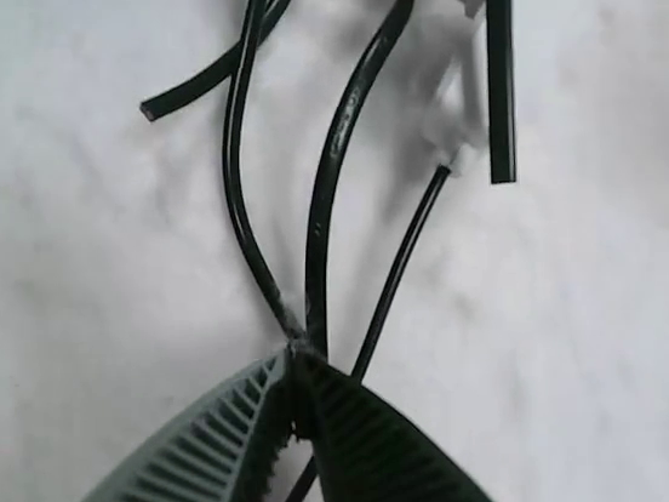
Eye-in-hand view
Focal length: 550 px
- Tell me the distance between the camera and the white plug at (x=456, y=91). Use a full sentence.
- The white plug at (x=456, y=91) is at a depth of 124 millimeters.
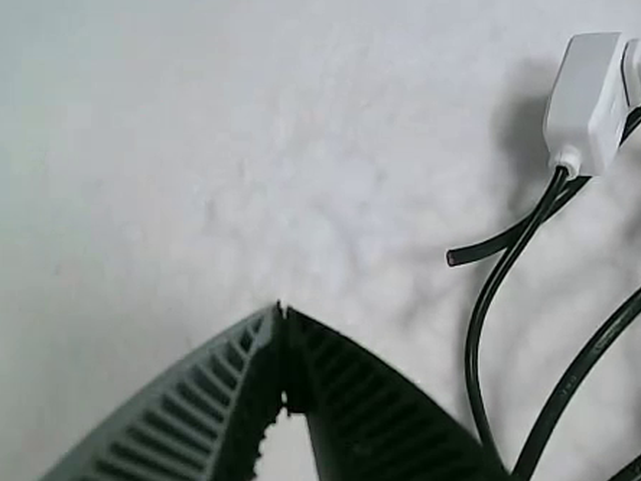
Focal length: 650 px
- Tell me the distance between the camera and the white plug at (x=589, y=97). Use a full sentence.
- The white plug at (x=589, y=97) is at a depth of 206 millimeters.
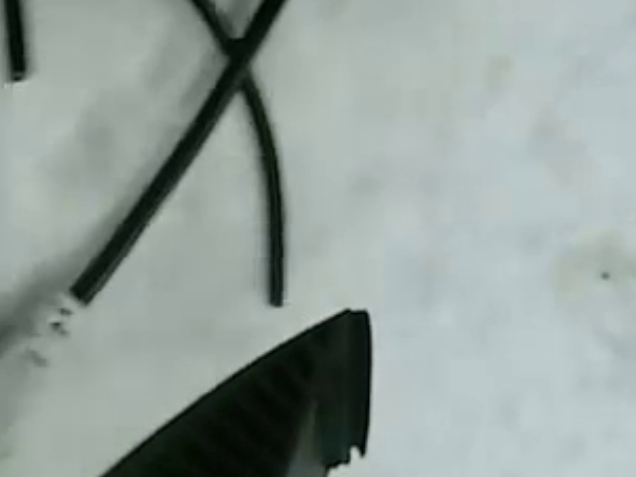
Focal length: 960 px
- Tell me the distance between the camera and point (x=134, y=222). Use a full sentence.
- Point (x=134, y=222) is at a depth of 203 millimeters.
